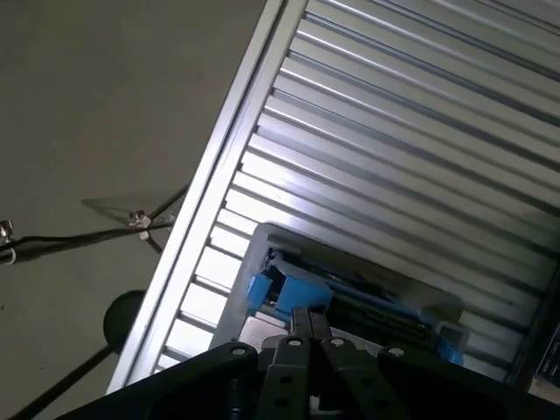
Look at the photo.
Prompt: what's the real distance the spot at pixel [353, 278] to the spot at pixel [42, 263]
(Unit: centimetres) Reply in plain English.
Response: Measured point to point, the spot at pixel [353, 278] and the spot at pixel [42, 263] are 123.7 cm apart.

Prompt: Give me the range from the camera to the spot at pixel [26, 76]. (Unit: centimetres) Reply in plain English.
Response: The camera is separated from the spot at pixel [26, 76] by 127.2 cm.

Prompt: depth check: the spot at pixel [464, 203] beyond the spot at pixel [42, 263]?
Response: No.

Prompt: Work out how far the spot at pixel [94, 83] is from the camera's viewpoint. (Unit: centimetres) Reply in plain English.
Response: The spot at pixel [94, 83] lies at roughly 123.3 cm from the camera.

